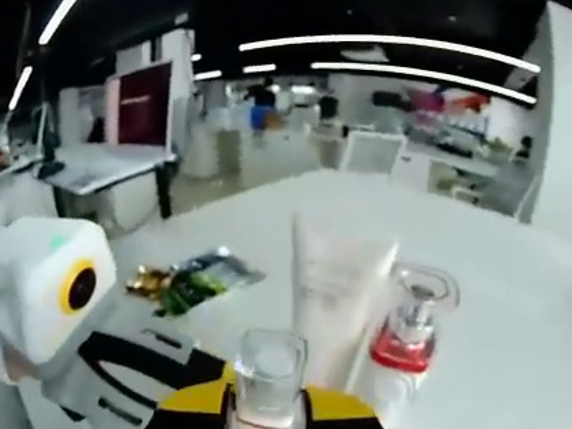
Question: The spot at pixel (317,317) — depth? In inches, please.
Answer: roughly 6.4 in

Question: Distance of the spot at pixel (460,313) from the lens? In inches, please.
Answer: roughly 13.8 in

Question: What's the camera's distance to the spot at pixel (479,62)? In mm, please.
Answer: roughly 3228 mm

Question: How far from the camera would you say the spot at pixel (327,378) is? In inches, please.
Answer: roughly 6.9 in

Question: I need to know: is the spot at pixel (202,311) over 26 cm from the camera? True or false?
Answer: true

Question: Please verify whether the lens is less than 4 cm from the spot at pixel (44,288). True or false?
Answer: false

